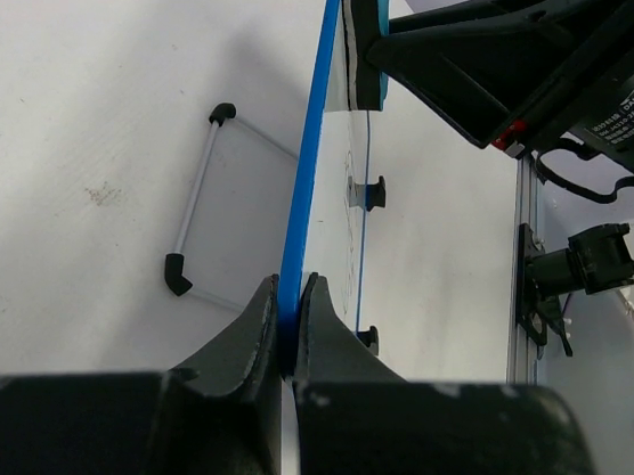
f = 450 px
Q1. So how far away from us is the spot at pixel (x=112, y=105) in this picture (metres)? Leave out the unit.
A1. 0.28

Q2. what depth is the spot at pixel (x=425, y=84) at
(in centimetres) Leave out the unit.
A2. 24

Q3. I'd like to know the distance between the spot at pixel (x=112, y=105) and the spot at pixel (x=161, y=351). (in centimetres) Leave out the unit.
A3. 15

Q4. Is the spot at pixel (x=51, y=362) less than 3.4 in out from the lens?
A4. No.

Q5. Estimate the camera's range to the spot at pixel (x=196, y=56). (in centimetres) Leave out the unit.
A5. 34

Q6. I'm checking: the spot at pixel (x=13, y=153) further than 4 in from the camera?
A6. Yes.

